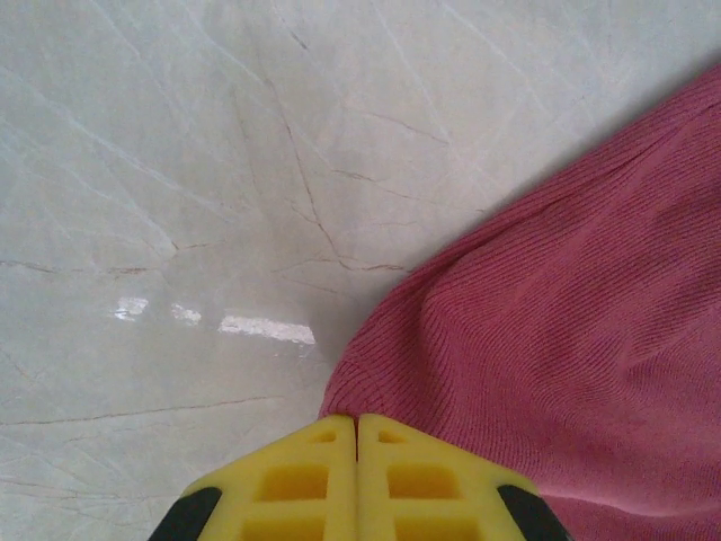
the depth at the surface at (475, 324)? 139 millimetres.
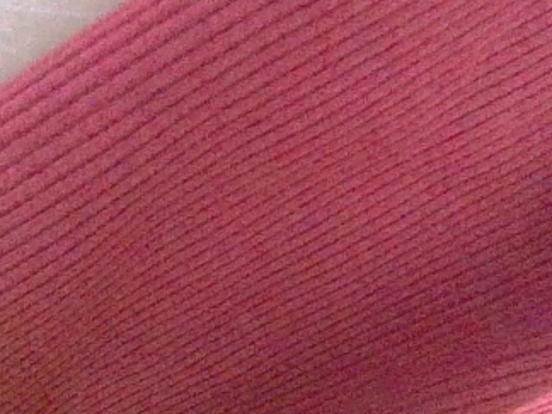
the depth at the surface at (484, 198)? 80 millimetres.
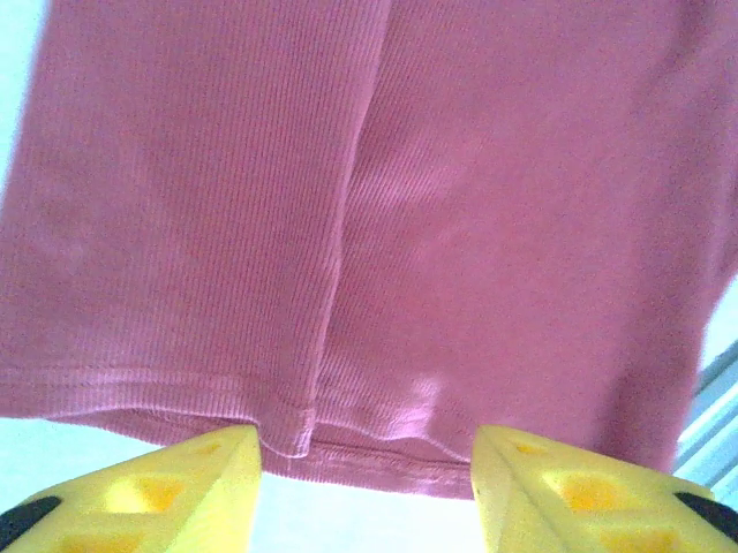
the depth at the surface at (200, 515)? 63 millimetres.
